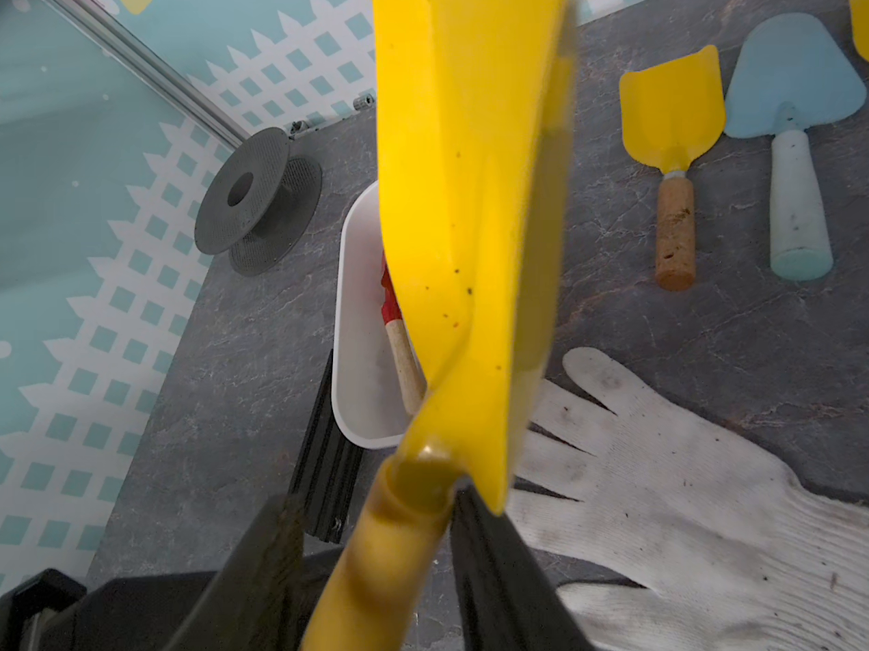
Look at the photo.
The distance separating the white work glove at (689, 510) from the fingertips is 10 inches.
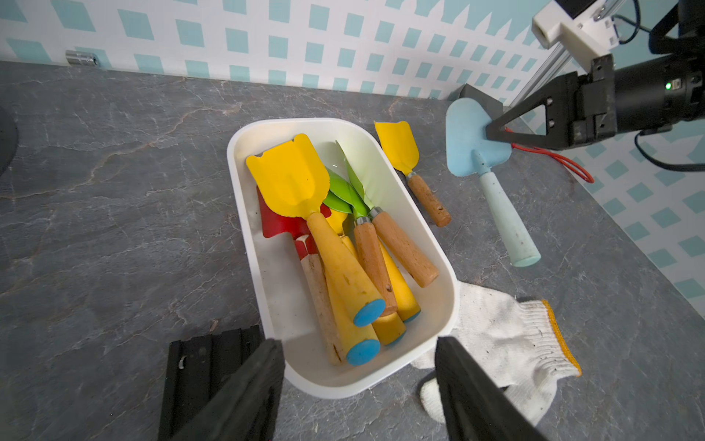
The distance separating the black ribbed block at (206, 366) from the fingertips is 5 inches.
